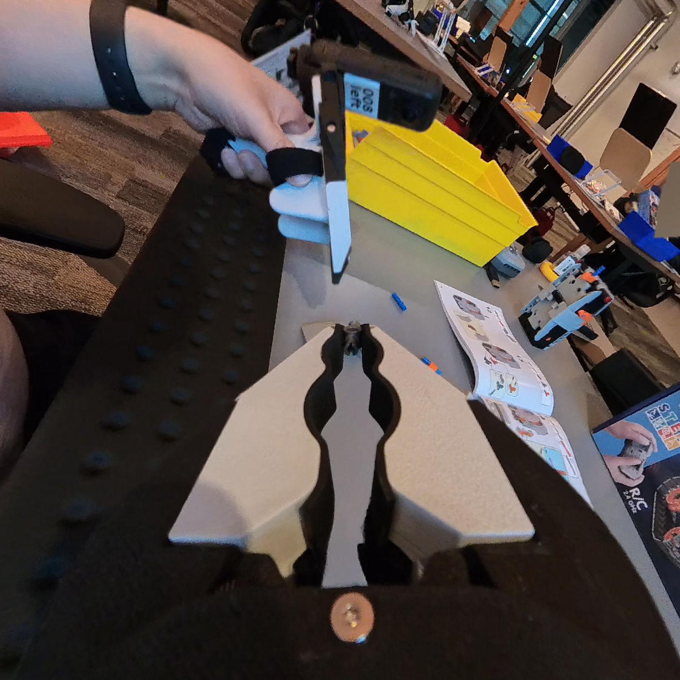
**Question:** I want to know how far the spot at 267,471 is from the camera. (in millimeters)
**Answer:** 75 millimeters

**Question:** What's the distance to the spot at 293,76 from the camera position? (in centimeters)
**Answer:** 34.7 centimeters

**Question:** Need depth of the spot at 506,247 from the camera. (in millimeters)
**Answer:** 621 millimeters

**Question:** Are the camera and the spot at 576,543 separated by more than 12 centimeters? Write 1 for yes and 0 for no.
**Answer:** 0

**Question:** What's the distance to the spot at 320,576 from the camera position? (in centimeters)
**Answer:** 19.7 centimeters

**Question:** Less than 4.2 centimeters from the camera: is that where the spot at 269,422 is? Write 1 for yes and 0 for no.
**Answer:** 0

